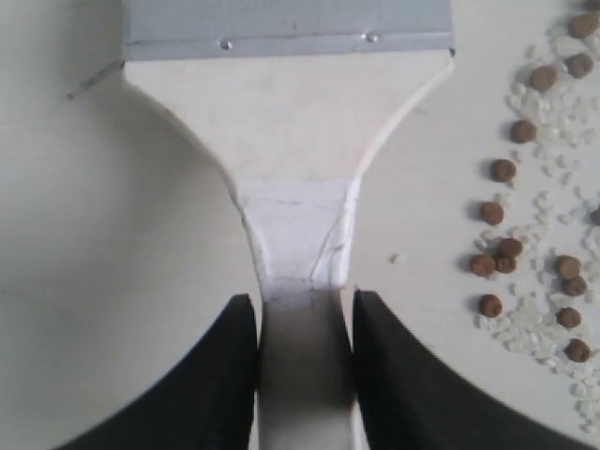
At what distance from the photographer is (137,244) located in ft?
0.544

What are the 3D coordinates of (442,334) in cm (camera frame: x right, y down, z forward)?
(5.2, 4.7, 16.7)

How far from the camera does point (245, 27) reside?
9.7 centimetres

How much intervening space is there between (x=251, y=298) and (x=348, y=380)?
2.90 inches

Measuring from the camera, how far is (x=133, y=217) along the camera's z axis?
0.164 m

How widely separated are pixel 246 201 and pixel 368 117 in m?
0.031

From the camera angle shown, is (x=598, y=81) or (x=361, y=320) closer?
(x=361, y=320)

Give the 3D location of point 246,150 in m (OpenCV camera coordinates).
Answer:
(-0.011, -0.011, 0.096)

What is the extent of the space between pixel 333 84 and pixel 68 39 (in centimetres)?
10.7

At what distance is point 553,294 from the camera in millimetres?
163

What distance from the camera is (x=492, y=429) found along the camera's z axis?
0.200 ft

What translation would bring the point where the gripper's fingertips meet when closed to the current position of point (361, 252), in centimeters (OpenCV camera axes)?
(2.1, -1.5, 4.4)

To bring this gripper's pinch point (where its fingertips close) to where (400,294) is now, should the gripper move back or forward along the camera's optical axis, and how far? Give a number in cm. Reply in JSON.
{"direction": "forward", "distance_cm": 4.6}

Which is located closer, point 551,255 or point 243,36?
point 243,36

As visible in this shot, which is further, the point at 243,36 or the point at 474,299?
the point at 474,299

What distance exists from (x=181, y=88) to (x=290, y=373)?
64mm

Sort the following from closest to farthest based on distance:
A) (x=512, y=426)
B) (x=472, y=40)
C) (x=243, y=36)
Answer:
(x=512, y=426)
(x=243, y=36)
(x=472, y=40)

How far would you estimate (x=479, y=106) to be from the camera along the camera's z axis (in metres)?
0.154

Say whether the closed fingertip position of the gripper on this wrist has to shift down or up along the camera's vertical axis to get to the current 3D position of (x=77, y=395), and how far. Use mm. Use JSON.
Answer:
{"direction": "down", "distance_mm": 40}

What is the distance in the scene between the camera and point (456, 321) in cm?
16.6

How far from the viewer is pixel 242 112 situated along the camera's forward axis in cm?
9.6

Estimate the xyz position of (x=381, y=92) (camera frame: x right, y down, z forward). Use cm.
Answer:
(1.7, -2.4, 9.7)

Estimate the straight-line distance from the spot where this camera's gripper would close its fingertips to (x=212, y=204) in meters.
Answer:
0.062

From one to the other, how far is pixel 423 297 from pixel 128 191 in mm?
111

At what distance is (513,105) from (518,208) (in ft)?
0.114

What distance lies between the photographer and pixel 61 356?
0.174m

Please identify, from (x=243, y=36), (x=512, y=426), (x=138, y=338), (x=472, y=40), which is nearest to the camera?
(x=512, y=426)
